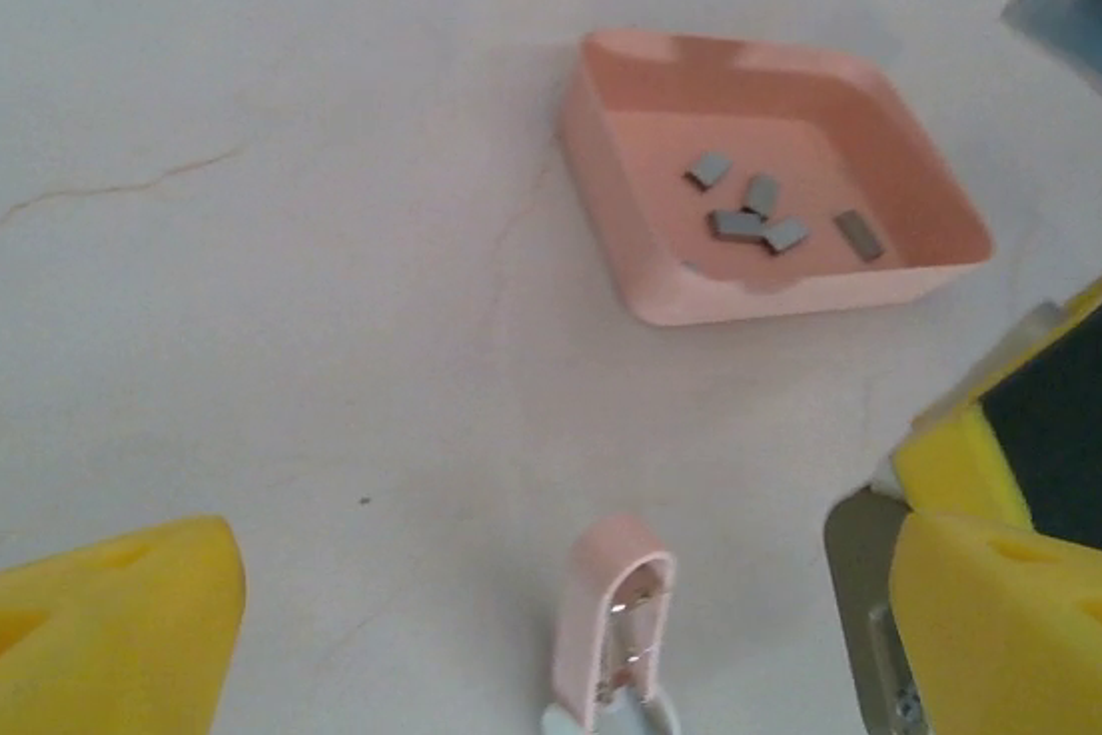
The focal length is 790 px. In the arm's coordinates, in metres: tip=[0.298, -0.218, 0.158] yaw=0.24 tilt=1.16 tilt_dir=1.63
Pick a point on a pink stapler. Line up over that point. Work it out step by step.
Pink stapler: pixel (607, 694)
Going straight down, the gripper lands at: (361, 729)
Offset right in the image ≈ 0.058 m
Offset up in the image ≈ 0.007 m
Image right, in the arm's axes = (cos(yaw), sin(yaw)) = (cos(0.24), sin(0.24)) = (0.971, 0.238)
Image up, in the arm's axes = (-sin(yaw), cos(yaw)) = (-0.238, 0.971)
Move = offset right × image right + offset up × image up = 0.058 × (0.971, 0.238) + 0.007 × (-0.238, 0.971) = (0.055, 0.021) m
Goal = tip + move = (0.298, -0.218) + (0.055, 0.021) = (0.353, -0.197) m
Length of the move = √(0.055² + 0.021²) = 0.059 m
Lined up to begin with (within 0.02 m)? 0.059 ≥ 0.02, so no
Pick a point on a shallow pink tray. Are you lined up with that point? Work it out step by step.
Shallow pink tray: pixel (813, 118)
Going straight down, the gripper lands at: (361, 729)
Offset right in the image ≈ 0.195 m
Offset up in the image ≈ 0.292 m
Image right, in the arm's axes = (cos(yaw), sin(yaw)) = (cos(0.24), sin(0.24)) = (0.971, 0.238)
Image up, in the arm's axes = (-sin(yaw), cos(yaw)) = (-0.238, 0.971)
Move = offset right × image right + offset up × image up = 0.195 × (0.971, 0.238) + 0.292 × (-0.238, 0.971) = (0.120, 0.330) m
Goal = tip + move = (0.298, -0.218) + (0.120, 0.330) = (0.418, 0.112) m
Length of the move = √(0.120² + 0.330²) = 0.351 m
Lined up (within 0.02 m)? 0.351 ≥ 0.02, so no
